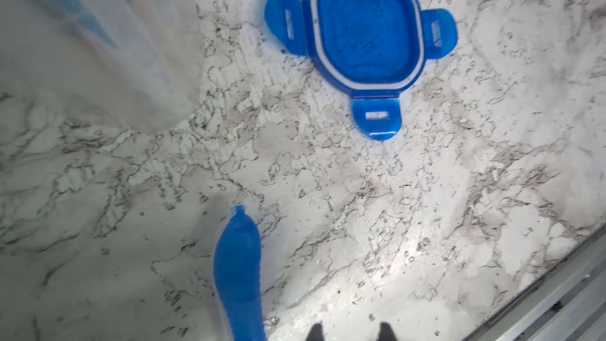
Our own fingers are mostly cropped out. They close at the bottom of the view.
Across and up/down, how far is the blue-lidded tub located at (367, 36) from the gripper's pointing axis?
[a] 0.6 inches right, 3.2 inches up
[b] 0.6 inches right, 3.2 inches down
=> [a]
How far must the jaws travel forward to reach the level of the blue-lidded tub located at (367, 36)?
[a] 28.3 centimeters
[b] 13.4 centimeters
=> [b]
